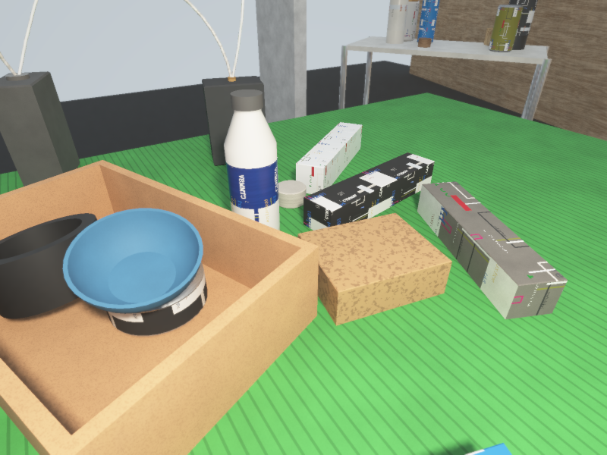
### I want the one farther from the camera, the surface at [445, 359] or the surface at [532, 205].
surface at [532, 205]

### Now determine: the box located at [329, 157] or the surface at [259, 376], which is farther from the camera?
box located at [329, 157]

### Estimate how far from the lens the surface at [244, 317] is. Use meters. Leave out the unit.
0.248

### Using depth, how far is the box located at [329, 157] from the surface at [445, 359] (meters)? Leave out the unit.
0.317

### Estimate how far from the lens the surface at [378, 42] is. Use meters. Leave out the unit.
1.345

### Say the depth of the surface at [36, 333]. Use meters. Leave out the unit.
0.323

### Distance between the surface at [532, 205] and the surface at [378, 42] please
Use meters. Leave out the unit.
1.035

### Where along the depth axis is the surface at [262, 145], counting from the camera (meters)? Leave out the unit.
0.372

